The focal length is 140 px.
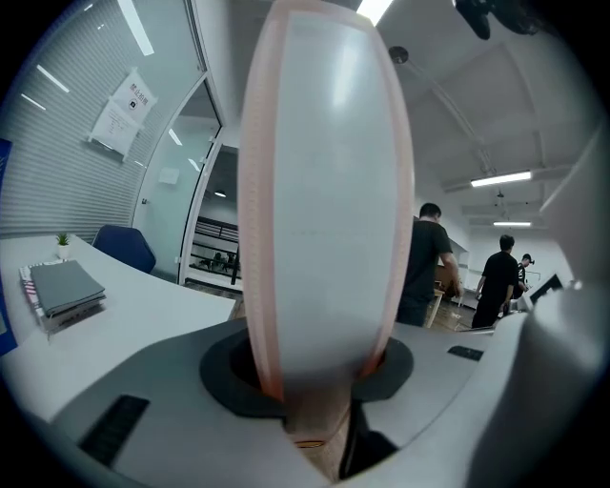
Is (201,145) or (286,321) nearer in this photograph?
(286,321)

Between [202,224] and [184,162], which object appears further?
[202,224]

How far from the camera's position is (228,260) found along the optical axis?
2.457 meters

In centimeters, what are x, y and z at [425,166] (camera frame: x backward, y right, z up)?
(-236.9, 264.9, 163.8)

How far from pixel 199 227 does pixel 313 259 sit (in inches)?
109.81

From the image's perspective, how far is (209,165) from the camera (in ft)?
5.562

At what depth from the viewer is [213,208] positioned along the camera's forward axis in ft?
8.497

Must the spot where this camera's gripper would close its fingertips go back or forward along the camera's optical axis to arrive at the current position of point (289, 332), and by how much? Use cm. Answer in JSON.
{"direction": "back", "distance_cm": 6.0}

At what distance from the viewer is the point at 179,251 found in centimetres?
158.8

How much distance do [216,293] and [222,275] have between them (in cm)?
54.8

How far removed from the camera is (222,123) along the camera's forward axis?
158.2cm

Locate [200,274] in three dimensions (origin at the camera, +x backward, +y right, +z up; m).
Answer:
(-2.044, -1.697, -0.554)

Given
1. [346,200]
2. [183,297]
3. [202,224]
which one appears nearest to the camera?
[346,200]

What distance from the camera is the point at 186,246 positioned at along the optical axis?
1.647m

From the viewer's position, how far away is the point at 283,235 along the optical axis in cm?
4.4

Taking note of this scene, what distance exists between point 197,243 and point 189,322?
7.805 ft

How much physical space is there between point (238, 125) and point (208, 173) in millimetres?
980

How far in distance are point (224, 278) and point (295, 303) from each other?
2.600m

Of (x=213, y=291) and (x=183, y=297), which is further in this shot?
(x=213, y=291)

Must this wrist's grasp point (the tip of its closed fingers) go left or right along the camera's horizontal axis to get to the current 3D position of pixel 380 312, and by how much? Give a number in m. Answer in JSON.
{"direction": "right", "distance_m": 0.022}

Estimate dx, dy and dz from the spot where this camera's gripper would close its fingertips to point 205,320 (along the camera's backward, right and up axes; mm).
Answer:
(-177, -249, -142)

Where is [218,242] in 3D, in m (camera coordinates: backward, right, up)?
(-2.399, -1.546, -0.022)

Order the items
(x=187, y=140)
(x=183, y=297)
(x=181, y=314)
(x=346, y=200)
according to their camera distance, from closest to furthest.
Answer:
1. (x=346, y=200)
2. (x=181, y=314)
3. (x=183, y=297)
4. (x=187, y=140)

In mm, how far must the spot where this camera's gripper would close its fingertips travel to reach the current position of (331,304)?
69

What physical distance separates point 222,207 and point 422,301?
3362 millimetres

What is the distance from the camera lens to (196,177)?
5.242 ft

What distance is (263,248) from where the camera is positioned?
44 mm
